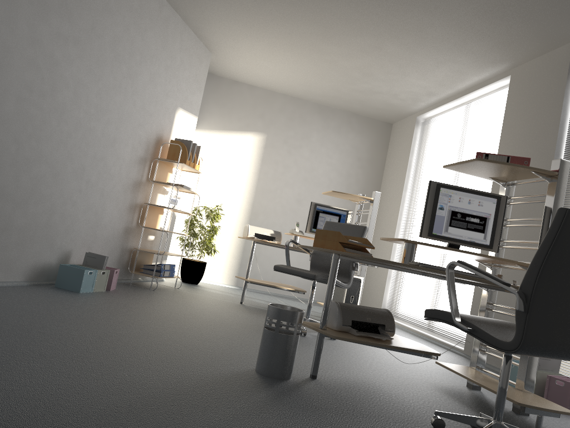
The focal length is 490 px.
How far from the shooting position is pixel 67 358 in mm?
2251

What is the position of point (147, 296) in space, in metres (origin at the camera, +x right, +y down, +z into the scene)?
(-1.30, 0.77, 4.66)

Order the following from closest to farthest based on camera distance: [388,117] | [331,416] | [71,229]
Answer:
[331,416] → [71,229] → [388,117]

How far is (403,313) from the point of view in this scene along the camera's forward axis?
6393mm

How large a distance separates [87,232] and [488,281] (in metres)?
3.55

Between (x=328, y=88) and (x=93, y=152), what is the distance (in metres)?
3.54

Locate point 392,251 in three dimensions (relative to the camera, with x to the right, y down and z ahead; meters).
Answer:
(1.51, 0.52, 6.94)

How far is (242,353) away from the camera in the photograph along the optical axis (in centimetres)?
308

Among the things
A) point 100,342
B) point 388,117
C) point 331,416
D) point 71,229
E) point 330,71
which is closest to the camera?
point 331,416

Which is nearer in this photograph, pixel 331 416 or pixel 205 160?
pixel 331 416

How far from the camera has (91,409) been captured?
1.72 meters

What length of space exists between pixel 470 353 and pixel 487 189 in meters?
1.78

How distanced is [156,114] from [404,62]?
9.20ft

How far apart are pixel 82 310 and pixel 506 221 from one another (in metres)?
3.00

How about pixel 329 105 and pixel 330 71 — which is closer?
pixel 330 71

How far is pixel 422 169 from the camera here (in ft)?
22.3

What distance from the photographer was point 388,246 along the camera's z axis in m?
7.08

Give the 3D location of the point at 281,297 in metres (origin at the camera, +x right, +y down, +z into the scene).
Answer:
(-0.04, 1.22, 7.16)

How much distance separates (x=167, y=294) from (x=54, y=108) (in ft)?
6.90

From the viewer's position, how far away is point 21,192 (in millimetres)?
3732

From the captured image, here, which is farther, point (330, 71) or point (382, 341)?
point (330, 71)

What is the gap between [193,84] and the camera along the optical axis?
6093 mm

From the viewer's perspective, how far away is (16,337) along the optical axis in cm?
241
